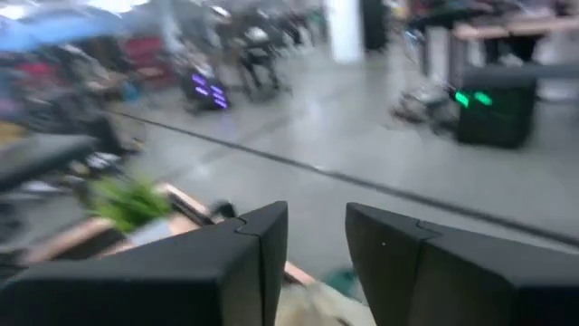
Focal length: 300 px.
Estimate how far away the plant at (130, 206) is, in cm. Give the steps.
Physical size ≈ 9.2 cm
Edges: (129, 232), (133, 180)
Apparent size = √((133 - 129)² + (232 - 180)²) = 52 px
Depth = focal length · physical size / apparent size = 300 · 9.2 / 52 = 53.1 cm
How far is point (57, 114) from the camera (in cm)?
304.5
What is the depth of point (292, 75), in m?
5.342
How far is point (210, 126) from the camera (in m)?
4.039
